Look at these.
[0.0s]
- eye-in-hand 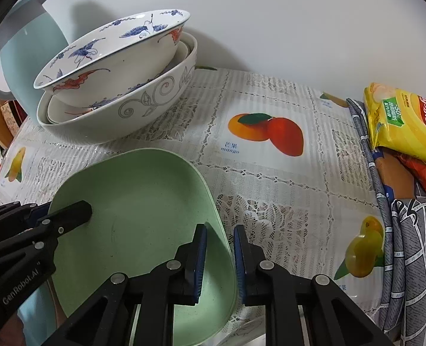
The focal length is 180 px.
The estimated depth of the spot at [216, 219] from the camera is 106 mm.
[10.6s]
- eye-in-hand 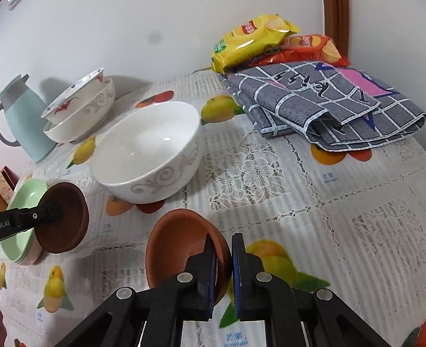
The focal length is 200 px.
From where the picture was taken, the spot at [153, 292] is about 68 mm away.
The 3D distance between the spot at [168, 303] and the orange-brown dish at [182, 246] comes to 59 mm.
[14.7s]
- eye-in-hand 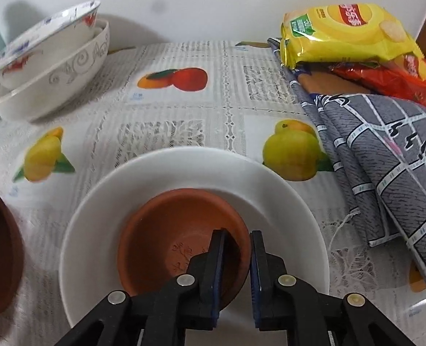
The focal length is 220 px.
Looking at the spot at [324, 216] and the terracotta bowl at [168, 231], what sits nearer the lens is the terracotta bowl at [168, 231].
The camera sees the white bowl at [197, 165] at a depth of 116 mm.
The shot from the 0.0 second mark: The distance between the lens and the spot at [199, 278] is 70 mm.
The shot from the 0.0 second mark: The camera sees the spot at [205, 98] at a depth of 204 mm.
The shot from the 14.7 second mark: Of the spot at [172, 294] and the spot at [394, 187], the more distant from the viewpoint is the spot at [394, 187].
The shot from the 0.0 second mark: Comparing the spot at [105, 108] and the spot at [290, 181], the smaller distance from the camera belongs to the spot at [105, 108].
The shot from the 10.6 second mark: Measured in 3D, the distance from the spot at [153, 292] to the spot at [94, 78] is 388 mm.
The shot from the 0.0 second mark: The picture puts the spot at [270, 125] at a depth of 185 mm.
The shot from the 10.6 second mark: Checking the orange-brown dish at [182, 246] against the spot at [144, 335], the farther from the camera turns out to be the orange-brown dish at [182, 246].
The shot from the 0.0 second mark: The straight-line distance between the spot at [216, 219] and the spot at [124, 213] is 78 mm.
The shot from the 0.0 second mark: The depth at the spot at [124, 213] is 132 mm.
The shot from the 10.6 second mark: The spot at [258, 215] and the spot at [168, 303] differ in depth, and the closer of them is the spot at [168, 303].
